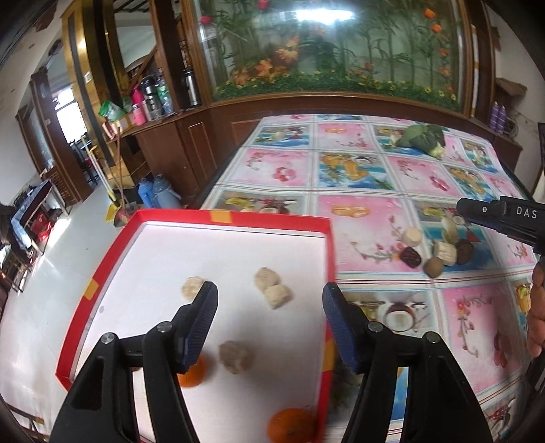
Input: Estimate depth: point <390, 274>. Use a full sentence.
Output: In camera coordinates, point <390, 274> has a depth of 19.1 cm.
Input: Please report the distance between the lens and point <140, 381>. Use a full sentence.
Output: Relative to the camera, point <140, 381> sits at a depth of 12.6 cm.
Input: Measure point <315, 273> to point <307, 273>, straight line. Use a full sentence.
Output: Point <315, 273> and point <307, 273> are 0.8 cm apart.
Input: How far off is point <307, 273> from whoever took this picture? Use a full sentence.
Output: Seen from the camera, point <307, 273> lies at a depth of 20.2 cm.
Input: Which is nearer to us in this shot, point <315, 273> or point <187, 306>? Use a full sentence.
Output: In the depth comparison of point <315, 273> and point <187, 306>, the closer one is point <187, 306>.
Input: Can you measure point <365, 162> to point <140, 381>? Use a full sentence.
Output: Measured point to point, point <365, 162> and point <140, 381> are 45.5 cm apart.
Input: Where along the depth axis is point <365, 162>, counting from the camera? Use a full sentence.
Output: Point <365, 162> lies at roughly 35.0 cm from the camera.
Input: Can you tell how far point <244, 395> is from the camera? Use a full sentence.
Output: From the lens, point <244, 395> is about 12.5 cm away.
